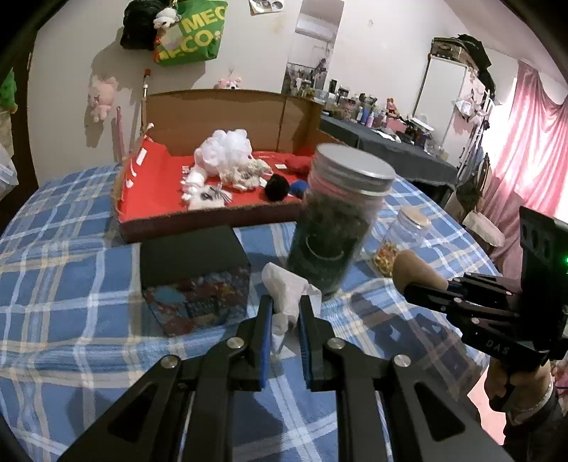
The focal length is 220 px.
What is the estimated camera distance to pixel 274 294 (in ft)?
0.399

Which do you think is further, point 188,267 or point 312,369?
point 188,267

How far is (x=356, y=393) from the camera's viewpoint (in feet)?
0.174

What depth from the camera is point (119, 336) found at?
12.5 cm

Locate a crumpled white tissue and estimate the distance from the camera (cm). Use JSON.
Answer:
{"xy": [288, 284], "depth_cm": 12.1}

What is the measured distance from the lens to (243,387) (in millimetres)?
67

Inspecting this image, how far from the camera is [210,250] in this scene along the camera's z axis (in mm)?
129

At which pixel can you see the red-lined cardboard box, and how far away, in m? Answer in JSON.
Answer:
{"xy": [213, 217], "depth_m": 0.208}

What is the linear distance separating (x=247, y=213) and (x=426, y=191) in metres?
1.726

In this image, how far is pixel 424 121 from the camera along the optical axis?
141.0 centimetres

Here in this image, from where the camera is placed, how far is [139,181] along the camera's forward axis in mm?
237

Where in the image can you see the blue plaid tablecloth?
(71,284)

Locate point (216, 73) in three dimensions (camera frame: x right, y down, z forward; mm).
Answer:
(-383, -975, 893)

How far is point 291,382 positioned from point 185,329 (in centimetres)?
8.7

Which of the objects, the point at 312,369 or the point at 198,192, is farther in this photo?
the point at 198,192

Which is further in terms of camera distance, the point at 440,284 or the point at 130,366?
the point at 440,284

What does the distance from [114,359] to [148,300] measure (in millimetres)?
67

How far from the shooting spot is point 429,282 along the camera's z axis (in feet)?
0.493

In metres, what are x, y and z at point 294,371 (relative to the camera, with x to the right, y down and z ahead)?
(0.008, 0.092, 0.143)

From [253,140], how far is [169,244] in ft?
1.225
